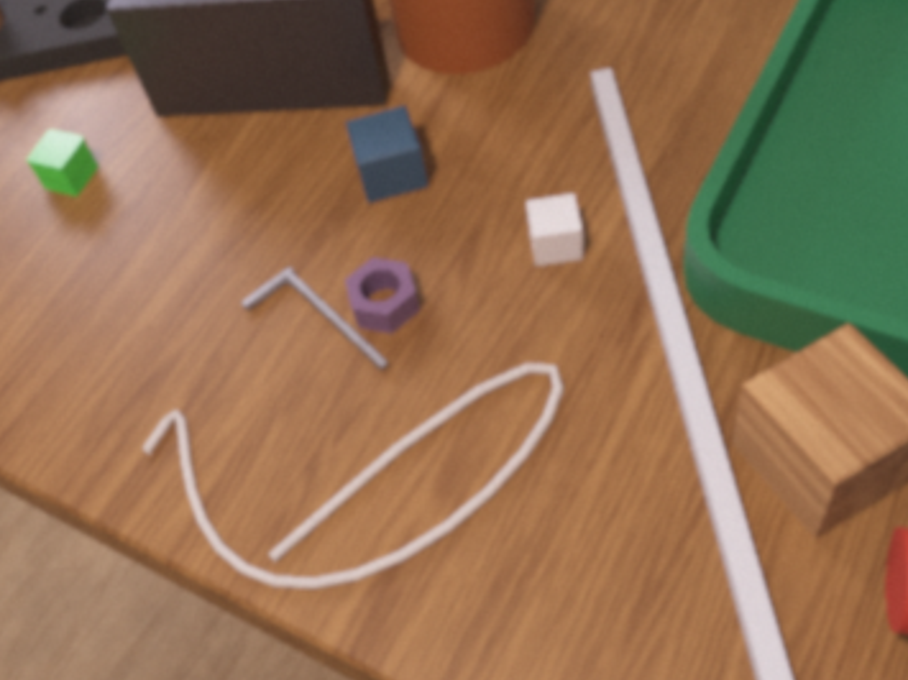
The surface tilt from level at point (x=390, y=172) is 90 deg.
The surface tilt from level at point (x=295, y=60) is 90 deg.
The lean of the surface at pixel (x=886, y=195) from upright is 90 deg.
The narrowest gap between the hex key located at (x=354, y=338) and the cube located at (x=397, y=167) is 4.6 centimetres.
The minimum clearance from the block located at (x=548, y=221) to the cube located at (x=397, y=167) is 5.1 centimetres.
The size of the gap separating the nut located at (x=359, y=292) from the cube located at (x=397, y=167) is 4.0 centimetres.
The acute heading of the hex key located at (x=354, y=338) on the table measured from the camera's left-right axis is 48 deg.
